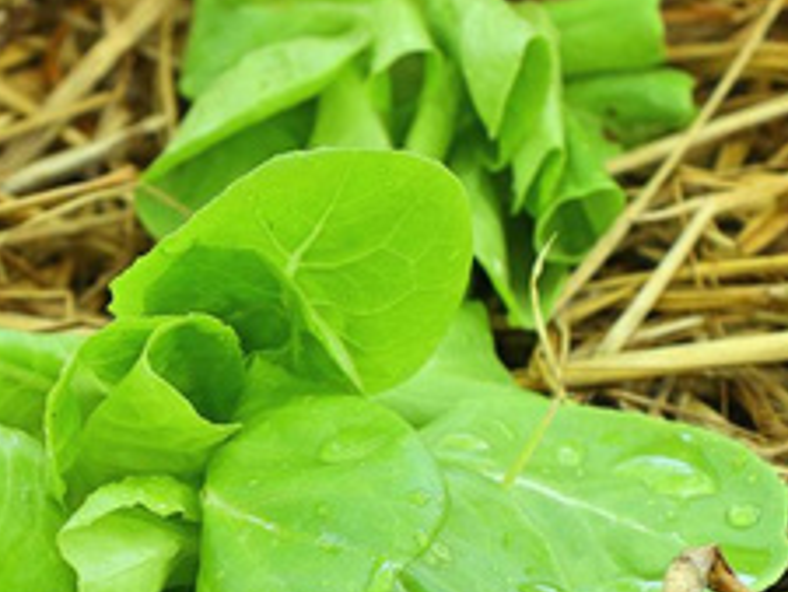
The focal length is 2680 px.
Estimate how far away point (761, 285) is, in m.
0.685
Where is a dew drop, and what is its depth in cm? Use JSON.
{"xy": [667, 478], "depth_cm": 58.6}
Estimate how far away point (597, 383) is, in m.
0.657
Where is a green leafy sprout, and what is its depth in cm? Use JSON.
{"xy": [162, 509], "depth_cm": 54.0}
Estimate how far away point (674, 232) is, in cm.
70.6
